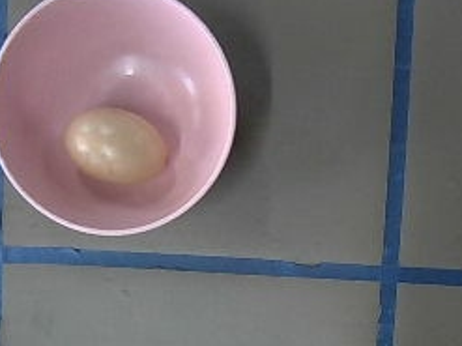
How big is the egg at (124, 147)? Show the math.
Physical span ≈ 5.9 cm
Edges: (64, 133), (165, 158)
Apparent span = √((165 − 64)² + (158 − 133)²) = 104 px
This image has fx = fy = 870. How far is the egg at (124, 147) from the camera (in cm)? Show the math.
Depth = focal length × physical span ÷ apparent span = 870 × 5.9 ÷ 104 = 49.4 cm
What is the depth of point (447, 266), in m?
0.515
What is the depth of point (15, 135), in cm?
48.6
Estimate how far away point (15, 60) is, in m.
0.474
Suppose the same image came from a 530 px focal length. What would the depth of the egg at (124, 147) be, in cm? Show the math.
Depth = focal length × physical span ÷ apparent span = 530 × 5.9 ÷ 104 = 30.1 cm
